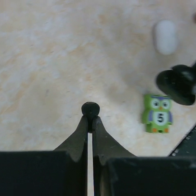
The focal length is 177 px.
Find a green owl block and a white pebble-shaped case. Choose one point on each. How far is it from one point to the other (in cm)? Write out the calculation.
Green owl block: pixel (157, 113), depth ≈ 31.4 cm
White pebble-shaped case: pixel (165, 36), depth ≈ 32.9 cm
Offset across the image ≈ 14.4 cm
Depth offset = 32.9 - 31.4 = 1.5 cm
Total distance = sqrt(offset across the image^2 + depth offset^2) = sqrt(14.4^2 + 1.5^2) = 14.5 cm
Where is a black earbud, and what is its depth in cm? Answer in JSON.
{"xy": [90, 109], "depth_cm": 14.3}
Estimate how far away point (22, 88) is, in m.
0.268
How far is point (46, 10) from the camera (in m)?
0.290
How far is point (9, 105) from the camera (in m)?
0.260
